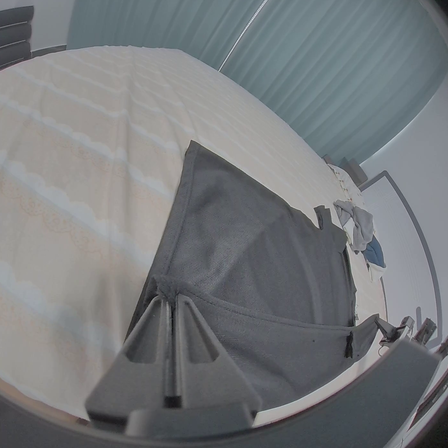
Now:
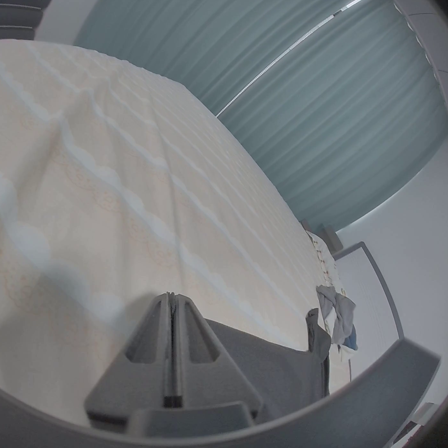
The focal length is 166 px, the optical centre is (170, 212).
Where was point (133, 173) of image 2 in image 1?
[168, 109]
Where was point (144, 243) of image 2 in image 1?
[181, 132]
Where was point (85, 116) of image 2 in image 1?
[134, 87]
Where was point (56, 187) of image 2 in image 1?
[139, 114]
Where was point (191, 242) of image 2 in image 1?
[204, 135]
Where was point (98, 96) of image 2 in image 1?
[133, 76]
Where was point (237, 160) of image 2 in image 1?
[240, 102]
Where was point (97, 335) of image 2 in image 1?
[170, 153]
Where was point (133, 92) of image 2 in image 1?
[149, 69]
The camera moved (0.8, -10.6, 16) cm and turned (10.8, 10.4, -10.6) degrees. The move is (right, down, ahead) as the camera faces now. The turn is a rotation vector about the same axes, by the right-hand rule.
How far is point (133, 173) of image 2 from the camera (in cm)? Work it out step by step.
Same point in image 1: (168, 109)
Lens distortion: too large to triangulate
Depth ≈ 15.6 cm
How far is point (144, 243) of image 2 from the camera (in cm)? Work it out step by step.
Same point in image 1: (181, 132)
Lens distortion: too large to triangulate
Depth ≈ 12.3 cm
